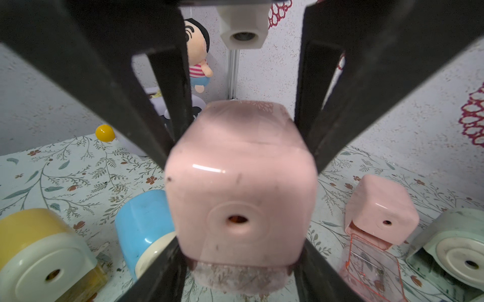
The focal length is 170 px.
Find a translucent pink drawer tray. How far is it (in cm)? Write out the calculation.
Position in the image: (209, 275)
Opposite edges: (192, 275), (286, 282)
Size in pixels = √((286 - 192)² + (282 - 275)²) = 94 px
Actual size ≈ 4.4 cm
Depth = focal length × actual size / size in pixels = 170 × 4.4 / 94 = 8.0 cm
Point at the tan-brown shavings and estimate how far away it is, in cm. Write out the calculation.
Position in the image: (244, 280)
Opposite edges: (193, 276), (286, 282)
Size in pixels = √((286 - 193)² + (282 - 276)²) = 93 px
Actual size ≈ 4.3 cm
Depth = focal length × actual size / size in pixels = 170 × 4.3 / 93 = 7.9 cm
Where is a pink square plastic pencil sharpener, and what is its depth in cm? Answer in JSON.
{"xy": [240, 182], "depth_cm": 5.0}
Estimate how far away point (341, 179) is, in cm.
35.9
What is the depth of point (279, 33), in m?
0.561
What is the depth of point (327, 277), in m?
0.066
